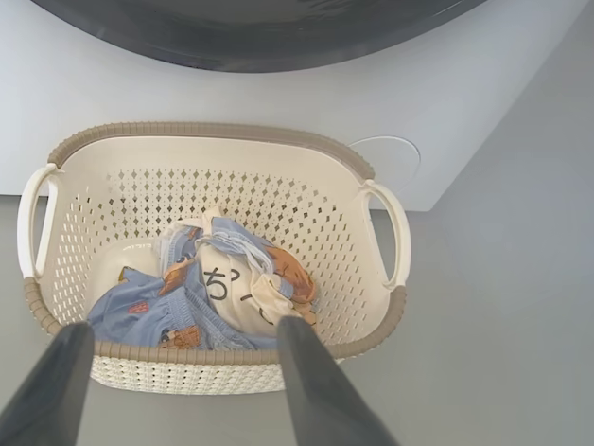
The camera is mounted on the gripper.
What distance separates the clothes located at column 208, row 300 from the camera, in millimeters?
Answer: approximately 409 millimeters
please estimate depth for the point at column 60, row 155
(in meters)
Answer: approximately 0.351 meters
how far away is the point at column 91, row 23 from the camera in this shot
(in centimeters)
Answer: approximately 29.6 centimeters
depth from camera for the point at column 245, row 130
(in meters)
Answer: approximately 0.429 meters
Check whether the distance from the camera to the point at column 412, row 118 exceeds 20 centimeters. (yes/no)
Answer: yes
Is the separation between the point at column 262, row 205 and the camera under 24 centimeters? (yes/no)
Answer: no
